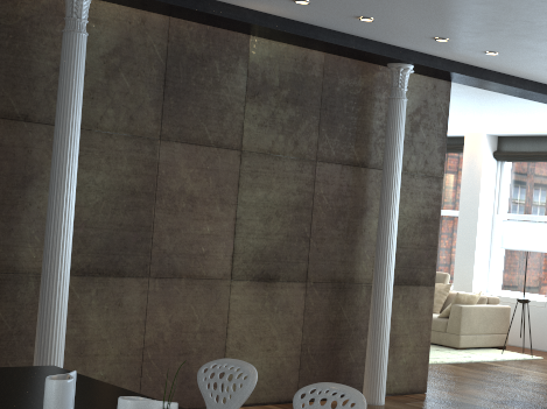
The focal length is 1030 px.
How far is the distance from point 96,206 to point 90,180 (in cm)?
19

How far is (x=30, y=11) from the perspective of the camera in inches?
278

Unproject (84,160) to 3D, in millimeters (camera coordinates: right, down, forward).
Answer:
(-1283, -302, 7316)

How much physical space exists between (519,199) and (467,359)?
3493 mm

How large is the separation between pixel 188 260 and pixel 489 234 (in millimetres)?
8105

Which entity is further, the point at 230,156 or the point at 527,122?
the point at 527,122

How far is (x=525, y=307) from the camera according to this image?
1403cm

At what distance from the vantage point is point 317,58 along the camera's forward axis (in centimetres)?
853

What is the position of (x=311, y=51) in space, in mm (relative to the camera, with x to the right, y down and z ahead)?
(318, -1245, 8489)

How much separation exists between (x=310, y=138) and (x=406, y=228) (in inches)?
53.6

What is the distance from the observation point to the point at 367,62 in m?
8.80

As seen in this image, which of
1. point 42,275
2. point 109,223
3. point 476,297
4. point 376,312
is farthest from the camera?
point 476,297

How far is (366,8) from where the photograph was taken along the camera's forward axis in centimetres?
715

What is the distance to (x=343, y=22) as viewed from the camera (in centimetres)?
773

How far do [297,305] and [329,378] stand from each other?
73 cm

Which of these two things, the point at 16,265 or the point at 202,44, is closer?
the point at 16,265

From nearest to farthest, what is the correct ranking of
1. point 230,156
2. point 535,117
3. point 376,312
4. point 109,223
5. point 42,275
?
point 42,275, point 109,223, point 230,156, point 376,312, point 535,117

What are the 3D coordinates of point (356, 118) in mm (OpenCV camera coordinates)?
(706, -735, 8800)

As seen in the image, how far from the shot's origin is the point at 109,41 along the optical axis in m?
7.40

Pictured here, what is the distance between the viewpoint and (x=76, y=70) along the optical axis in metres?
6.93

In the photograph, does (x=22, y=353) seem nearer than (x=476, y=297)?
Yes

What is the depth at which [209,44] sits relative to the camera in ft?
25.9

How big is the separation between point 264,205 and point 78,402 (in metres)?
4.31
